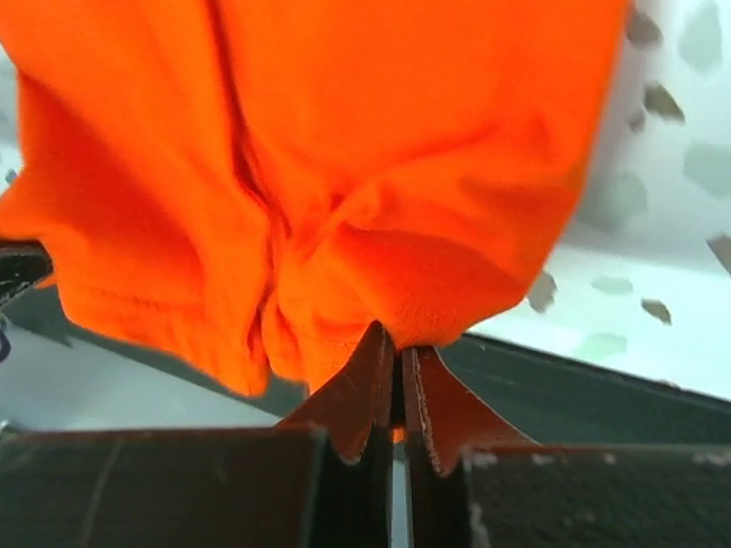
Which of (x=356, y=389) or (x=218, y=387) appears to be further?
(x=218, y=387)

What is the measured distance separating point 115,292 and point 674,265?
186 mm

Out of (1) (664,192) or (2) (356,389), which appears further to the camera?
(1) (664,192)

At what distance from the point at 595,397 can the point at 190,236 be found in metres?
0.157

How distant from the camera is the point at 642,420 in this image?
0.192 m

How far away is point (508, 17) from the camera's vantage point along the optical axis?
11.9 centimetres

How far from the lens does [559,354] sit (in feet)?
0.629

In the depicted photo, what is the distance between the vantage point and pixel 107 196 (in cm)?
21.1

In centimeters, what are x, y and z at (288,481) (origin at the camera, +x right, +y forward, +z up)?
(-0.4, 3.2, -1.2)

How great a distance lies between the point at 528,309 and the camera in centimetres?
18.4

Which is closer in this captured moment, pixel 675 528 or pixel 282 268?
pixel 675 528

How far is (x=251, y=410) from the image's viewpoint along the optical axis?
13.25 inches

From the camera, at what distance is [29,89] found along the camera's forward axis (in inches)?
8.34

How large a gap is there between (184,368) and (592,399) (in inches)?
9.18

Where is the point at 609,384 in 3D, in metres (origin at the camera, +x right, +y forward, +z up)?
(0.083, 0.188, -0.038)

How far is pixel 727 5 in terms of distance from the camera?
0.336 ft

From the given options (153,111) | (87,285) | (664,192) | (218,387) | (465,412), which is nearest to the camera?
(465,412)

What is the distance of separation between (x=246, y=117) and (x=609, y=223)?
108 mm

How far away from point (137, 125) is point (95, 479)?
186 millimetres

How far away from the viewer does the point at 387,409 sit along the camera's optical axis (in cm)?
9.2

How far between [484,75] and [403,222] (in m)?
0.043

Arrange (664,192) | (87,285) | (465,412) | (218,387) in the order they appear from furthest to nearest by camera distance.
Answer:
(218,387) > (87,285) > (664,192) > (465,412)

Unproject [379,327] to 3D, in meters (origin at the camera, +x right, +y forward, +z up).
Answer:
(0.003, 0.137, -0.013)
